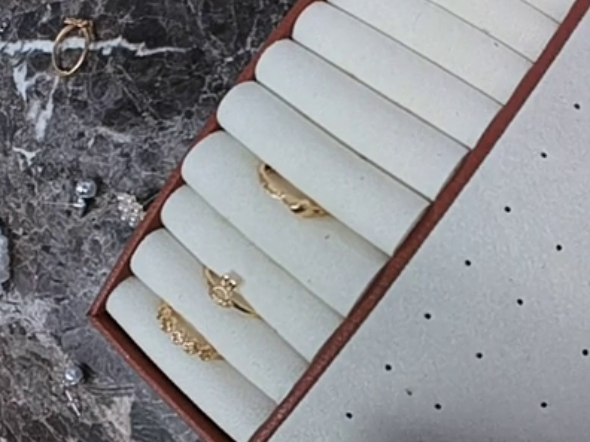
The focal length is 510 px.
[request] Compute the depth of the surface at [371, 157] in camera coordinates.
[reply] 11.4 centimeters.
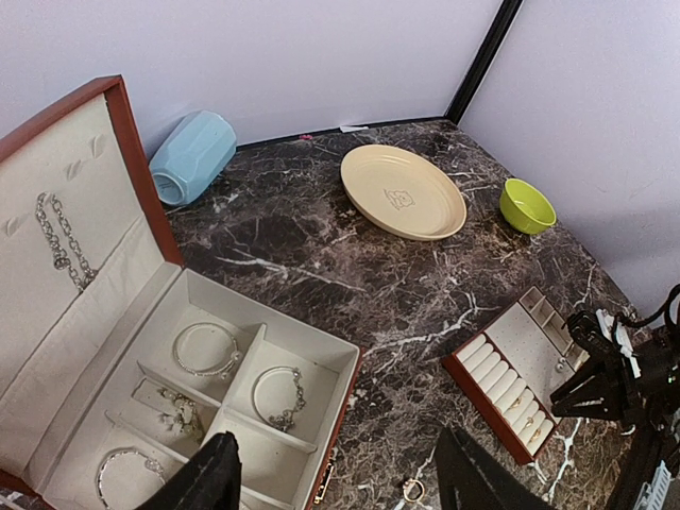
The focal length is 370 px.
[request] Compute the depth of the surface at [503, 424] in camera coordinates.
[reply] 32.2 centimeters.
